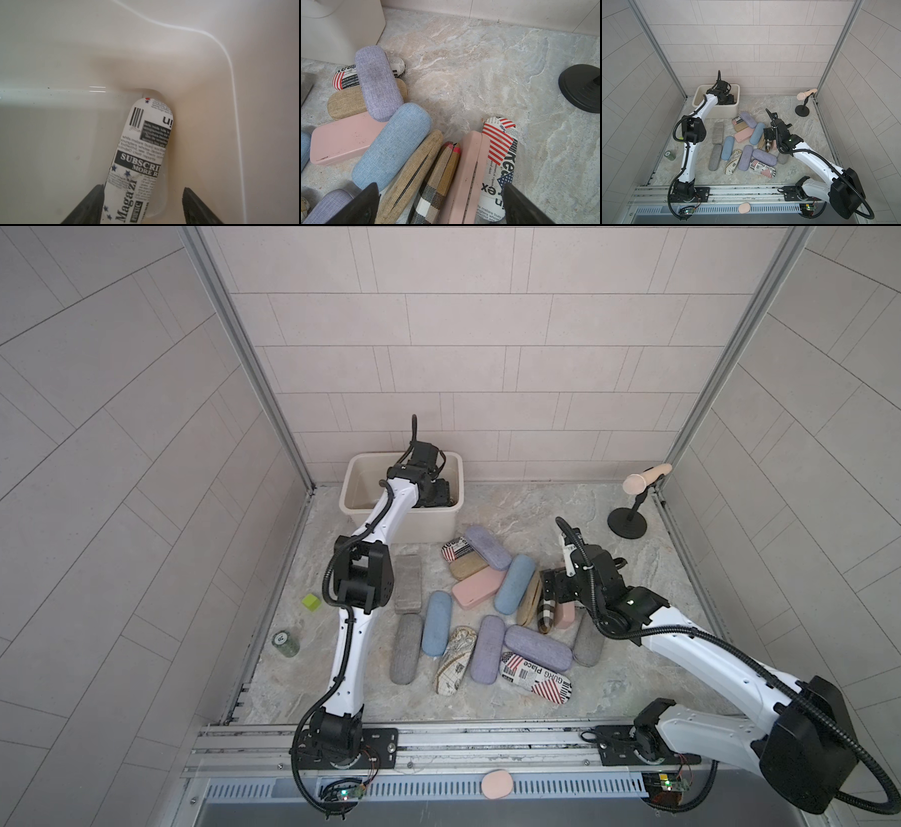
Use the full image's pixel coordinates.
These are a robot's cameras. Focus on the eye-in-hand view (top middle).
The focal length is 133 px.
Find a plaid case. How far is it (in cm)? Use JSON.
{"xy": [435, 182], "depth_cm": 18.5}
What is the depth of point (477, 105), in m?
0.297
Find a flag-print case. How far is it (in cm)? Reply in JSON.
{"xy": [499, 151], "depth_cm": 22.3}
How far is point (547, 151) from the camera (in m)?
0.255
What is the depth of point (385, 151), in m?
0.207
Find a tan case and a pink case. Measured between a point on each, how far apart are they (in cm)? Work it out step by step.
Tan case: at (411, 172), depth ≈ 19.1 cm
Pink case: at (468, 172), depth ≈ 18.0 cm
Gap across the image ≈ 8.0 cm
Depth gap = 19.1 − 18.0 = 1.1 cm
Distance = √(gap across the image² + depth gap²) = √(8.0² + 1.1²) = 8.1 cm
